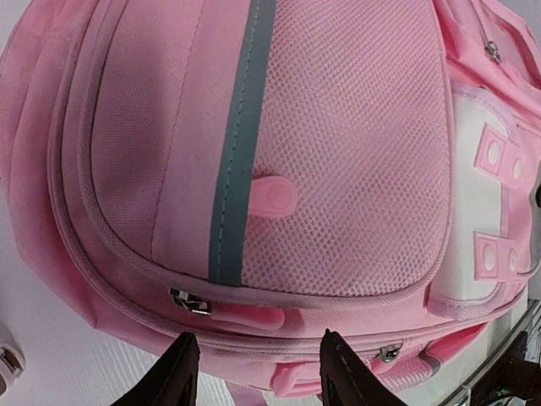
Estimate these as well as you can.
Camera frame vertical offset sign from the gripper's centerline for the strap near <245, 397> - Down
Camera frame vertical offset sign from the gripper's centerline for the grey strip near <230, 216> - Up
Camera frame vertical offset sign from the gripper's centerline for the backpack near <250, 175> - Up
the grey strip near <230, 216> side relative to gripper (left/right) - Left
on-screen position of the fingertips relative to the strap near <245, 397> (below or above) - Above
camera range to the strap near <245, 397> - 18.6 cm
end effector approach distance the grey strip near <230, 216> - 1.7 cm
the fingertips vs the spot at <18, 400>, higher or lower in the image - Higher
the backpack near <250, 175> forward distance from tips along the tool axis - 2.2 cm
